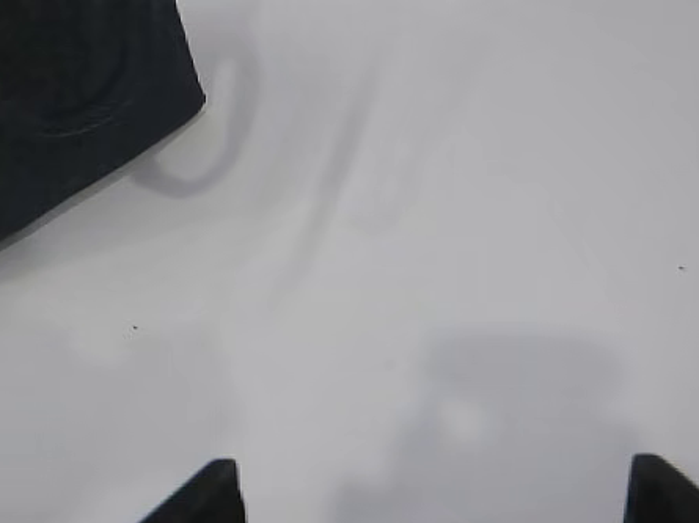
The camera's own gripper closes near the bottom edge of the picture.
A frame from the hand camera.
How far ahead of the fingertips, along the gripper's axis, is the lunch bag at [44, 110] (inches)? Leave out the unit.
10.6
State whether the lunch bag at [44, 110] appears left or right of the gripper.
left
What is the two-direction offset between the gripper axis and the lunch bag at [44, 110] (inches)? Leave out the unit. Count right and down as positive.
-6.7, -1.0
